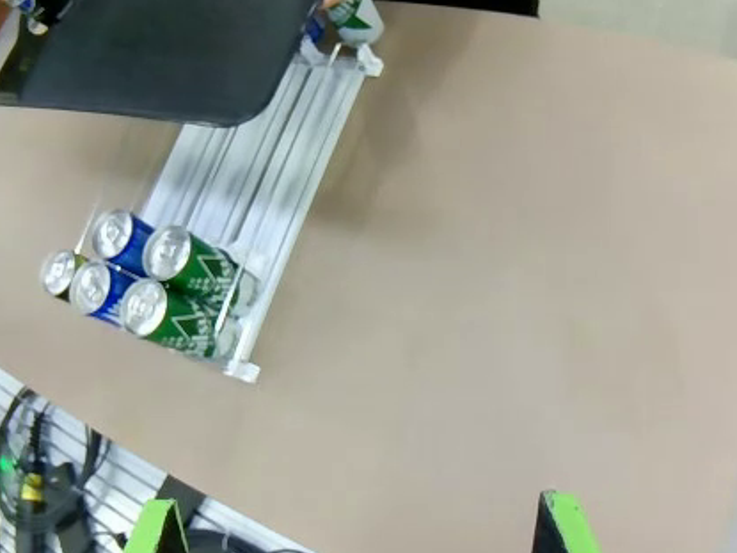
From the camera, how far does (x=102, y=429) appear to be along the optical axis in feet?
2.268

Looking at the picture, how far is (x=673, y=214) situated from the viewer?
0.550 meters

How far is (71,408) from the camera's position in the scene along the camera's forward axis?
71.6 centimetres

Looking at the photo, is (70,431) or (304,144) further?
(70,431)

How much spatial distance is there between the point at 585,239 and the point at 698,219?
110 mm

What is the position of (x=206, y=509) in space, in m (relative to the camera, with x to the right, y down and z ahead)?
(-0.206, 0.294, 0.767)

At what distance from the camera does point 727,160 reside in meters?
0.545

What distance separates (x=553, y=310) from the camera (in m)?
0.563

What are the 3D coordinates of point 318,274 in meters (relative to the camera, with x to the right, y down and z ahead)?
(-0.050, -0.002, 0.652)

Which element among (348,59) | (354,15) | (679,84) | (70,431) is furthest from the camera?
(70,431)

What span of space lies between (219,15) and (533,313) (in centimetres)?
38.7

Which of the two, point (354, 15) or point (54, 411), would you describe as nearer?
point (354, 15)

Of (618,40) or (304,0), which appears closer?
(304,0)

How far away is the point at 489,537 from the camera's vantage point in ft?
1.707

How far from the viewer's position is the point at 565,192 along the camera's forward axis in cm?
59.1

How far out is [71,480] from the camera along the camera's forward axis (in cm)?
85.4

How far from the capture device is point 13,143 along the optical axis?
92.3 cm

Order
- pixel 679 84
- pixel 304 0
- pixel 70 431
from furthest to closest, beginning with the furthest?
pixel 70 431 → pixel 679 84 → pixel 304 0

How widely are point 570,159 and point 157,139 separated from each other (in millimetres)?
511

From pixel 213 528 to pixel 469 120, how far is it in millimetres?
576

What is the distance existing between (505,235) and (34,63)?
54.2 cm

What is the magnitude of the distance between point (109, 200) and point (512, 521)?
0.620m

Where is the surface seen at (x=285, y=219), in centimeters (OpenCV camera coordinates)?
(-8.8, -6.0, 67.8)
